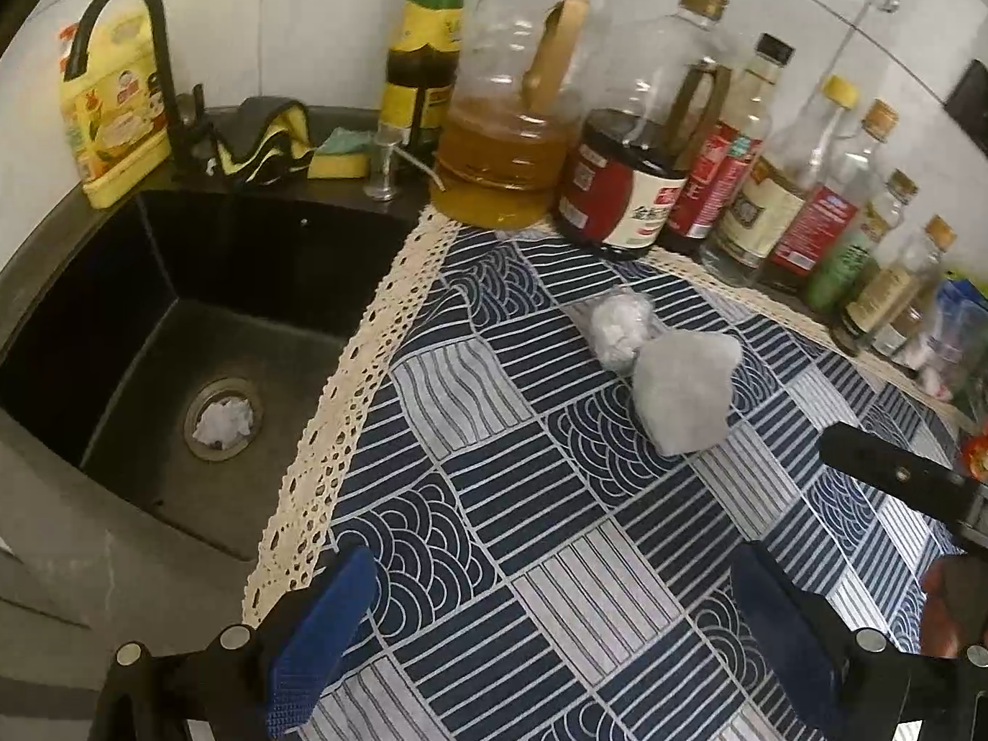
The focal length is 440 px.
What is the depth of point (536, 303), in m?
0.333
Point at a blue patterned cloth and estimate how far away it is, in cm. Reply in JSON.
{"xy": [552, 642], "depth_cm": 21.4}
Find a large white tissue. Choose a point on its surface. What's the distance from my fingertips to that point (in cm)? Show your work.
Where the fingertips would meet: at (555, 538), depth: about 13.1 cm
Large white tissue: at (684, 373), depth: about 27.4 cm
Ahead = object depth - fingertip depth = 27.4 - 13.1 = 14.3 cm
Right of the fingertips: about 8.2 cm
Down from the fingertips: about -6.7 cm
Distance = sqrt(ahead^2 + right^2 + down^2) = sqrt(14.3^2 + 8.2^2 + (-6.7)^2) = 17.8 cm
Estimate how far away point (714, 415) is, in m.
0.267
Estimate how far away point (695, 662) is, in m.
0.225
